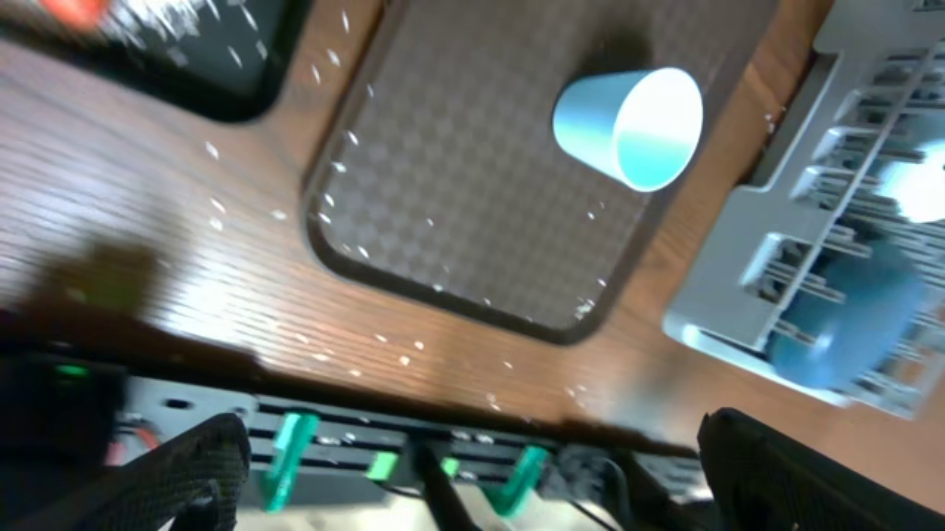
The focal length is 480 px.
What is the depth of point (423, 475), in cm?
39.6
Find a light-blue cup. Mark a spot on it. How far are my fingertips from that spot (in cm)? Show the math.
Where the fingertips would meet: at (471, 436), depth ≈ 9.5 cm
Light-blue cup: at (601, 127), depth ≈ 30.4 cm
Forward = object depth − fingertip depth = 30.4 − 9.5 = 20.9 cm
Right of the fingertips ≈ 8.1 cm
Down from the fingertips ≈ -12.2 cm
Straight-line distance = √(forward² + right² + down²) = √(20.9² + 8.1² + (-12.2)²) = 25.5 cm
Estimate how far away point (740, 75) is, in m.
0.442
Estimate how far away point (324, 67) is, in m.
0.283
